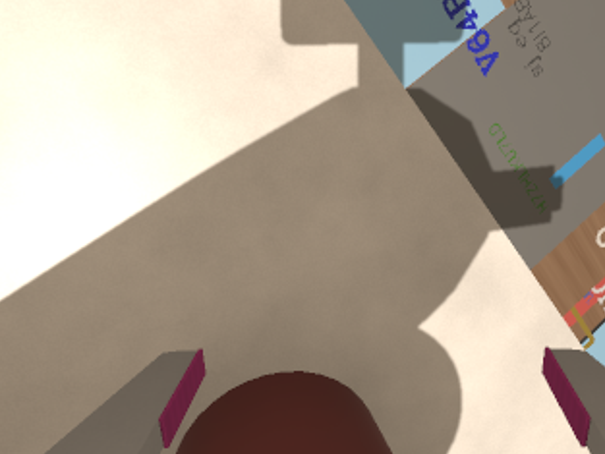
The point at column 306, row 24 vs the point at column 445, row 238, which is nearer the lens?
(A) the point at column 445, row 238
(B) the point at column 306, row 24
B
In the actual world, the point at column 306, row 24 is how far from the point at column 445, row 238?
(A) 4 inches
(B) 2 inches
A
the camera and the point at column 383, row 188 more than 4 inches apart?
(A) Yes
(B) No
A
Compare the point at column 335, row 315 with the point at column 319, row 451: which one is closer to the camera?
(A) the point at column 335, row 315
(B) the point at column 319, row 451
B
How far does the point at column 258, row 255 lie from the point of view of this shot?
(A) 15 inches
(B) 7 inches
B
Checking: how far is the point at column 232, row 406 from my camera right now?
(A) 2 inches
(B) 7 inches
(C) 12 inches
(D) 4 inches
B
